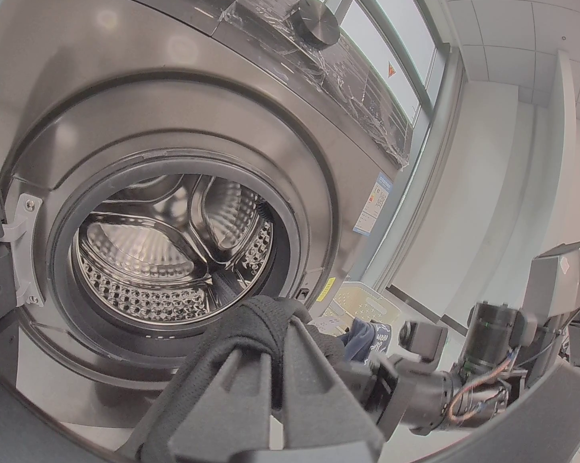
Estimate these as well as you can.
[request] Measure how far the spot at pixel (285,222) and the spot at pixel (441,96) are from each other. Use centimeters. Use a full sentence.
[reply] The distance of the spot at pixel (285,222) from the spot at pixel (441,96) is about 265.8 cm.
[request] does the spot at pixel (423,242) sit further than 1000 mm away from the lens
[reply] yes
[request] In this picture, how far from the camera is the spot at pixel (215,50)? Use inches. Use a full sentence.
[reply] The spot at pixel (215,50) is at a depth of 5.0 in.
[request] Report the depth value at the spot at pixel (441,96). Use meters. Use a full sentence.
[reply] The spot at pixel (441,96) sits 1.710 m from the camera.
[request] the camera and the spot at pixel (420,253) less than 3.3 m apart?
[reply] yes
